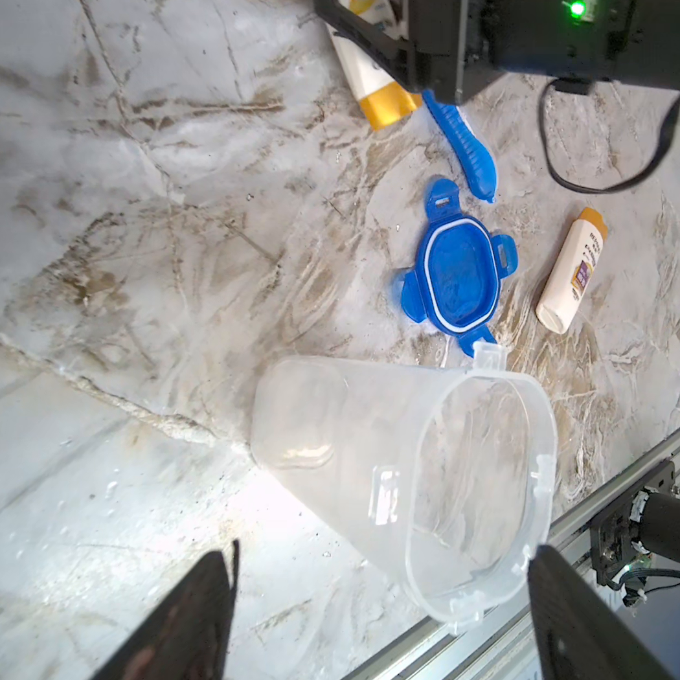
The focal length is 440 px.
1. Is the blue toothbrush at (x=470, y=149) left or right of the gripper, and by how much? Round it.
6 cm to the right
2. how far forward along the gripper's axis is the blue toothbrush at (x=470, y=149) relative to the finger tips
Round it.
about 28 cm
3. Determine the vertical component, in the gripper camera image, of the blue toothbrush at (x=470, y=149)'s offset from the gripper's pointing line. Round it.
5 cm up
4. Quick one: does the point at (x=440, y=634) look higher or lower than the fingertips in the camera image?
lower
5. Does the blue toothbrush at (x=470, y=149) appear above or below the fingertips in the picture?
above
